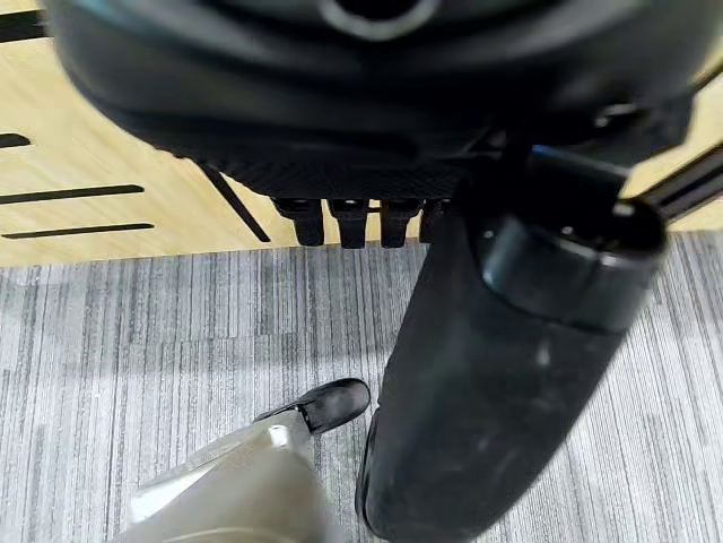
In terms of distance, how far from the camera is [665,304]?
65.1 centimetres

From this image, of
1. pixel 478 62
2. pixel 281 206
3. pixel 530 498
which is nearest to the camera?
pixel 478 62

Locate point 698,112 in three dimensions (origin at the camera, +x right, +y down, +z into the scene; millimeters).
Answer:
(290, -157, 307)

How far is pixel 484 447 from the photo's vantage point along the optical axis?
0.063 metres

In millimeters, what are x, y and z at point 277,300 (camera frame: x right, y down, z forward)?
(-187, 27, 630)

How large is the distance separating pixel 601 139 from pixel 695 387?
809 millimetres

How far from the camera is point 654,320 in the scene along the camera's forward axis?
64.3 cm

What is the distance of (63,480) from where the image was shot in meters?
0.560

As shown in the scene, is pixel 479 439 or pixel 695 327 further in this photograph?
pixel 695 327

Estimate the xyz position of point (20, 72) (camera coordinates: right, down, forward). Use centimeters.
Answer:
(-22.5, -13.4, 20.8)

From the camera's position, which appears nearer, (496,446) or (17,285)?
(496,446)

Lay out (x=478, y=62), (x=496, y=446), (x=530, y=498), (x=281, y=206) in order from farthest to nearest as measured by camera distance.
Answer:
(x=530, y=498) → (x=281, y=206) → (x=496, y=446) → (x=478, y=62)

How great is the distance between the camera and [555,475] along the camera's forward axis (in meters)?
0.580

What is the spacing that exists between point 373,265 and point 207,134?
0.595 m

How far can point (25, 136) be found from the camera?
0.263m

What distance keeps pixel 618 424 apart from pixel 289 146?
745 mm

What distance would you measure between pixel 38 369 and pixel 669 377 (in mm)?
1126

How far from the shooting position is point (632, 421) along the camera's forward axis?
0.602 meters

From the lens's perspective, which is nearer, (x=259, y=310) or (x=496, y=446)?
(x=496, y=446)

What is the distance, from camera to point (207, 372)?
600 millimetres

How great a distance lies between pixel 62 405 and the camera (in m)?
0.586

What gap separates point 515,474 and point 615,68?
67 mm

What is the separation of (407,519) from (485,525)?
18mm
